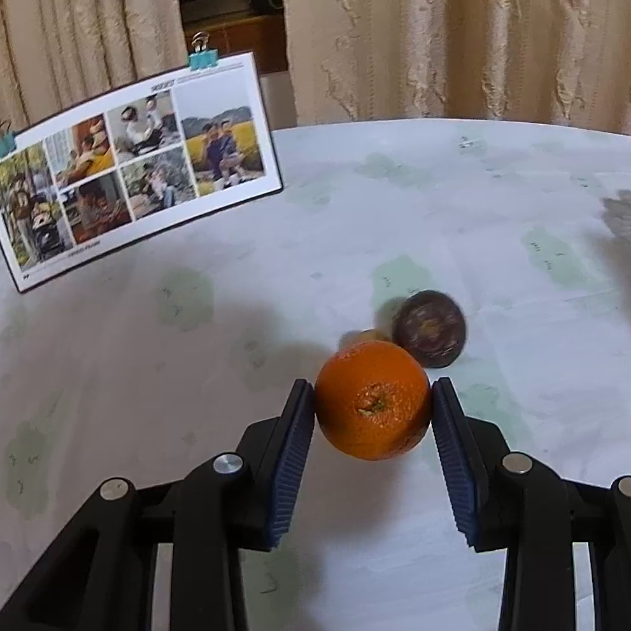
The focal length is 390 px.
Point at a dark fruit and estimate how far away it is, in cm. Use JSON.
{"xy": [431, 330], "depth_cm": 20.5}
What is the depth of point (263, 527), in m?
0.061
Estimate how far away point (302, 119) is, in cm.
61.7
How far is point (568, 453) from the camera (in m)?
0.166
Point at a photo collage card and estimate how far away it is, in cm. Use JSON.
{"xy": [162, 151], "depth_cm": 30.4}
